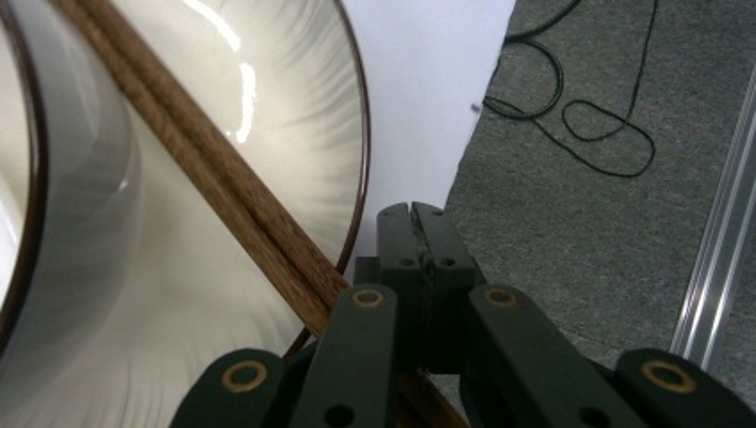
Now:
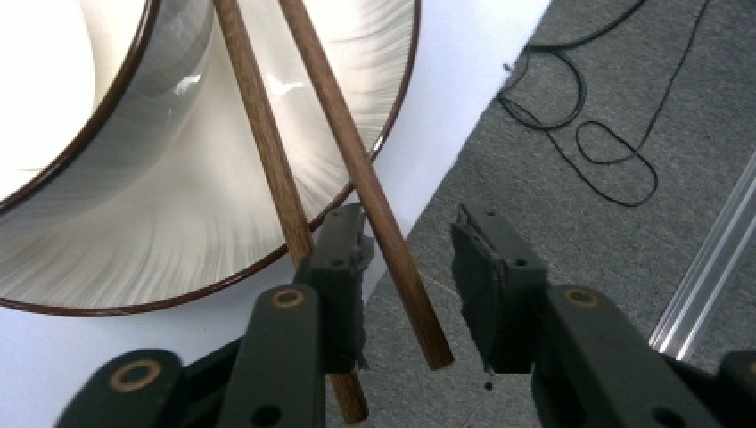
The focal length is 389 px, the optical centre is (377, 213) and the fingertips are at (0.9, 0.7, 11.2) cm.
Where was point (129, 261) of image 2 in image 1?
[108, 408]
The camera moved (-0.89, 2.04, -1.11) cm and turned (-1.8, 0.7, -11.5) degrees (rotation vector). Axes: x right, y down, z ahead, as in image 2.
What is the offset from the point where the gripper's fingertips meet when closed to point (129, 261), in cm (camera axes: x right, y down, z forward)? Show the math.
Match in image 1: (108, 408)
Lens distortion: small
With the camera's turn undone = (108, 408) rotated by (1.8, -0.7, 11.5) degrees = (72, 337)
Parallax in y = 337 - 261 = 76 px
Pixels from centre = 337 - 213 = 124 px
Depth = (focal length · move down - pixels from centre · move ahead) / parallax = (389 · 2.04 - 124 · (-1.11)) / 76 = (793.56 - (-137.64)) / 76 = 931.2 / 76 = 12.3 cm
Right of the camera = (x - centre x) · depth / focal length = (129 - 377) · 12.3 / 389 = -7.8 cm
Down from the camera = (y - centre y) · depth / focal length = (261 - 213) · 12.3 / 389 = 1.5 cm
From the fingertips = (right, down, depth) - fingertips = (-7.8, 1.5, 12.3) - (0.9, 0.7, 11.2) = (-8.7, 0.8, 1.1) cm
If I closed now, would that point be between the fingertips? no
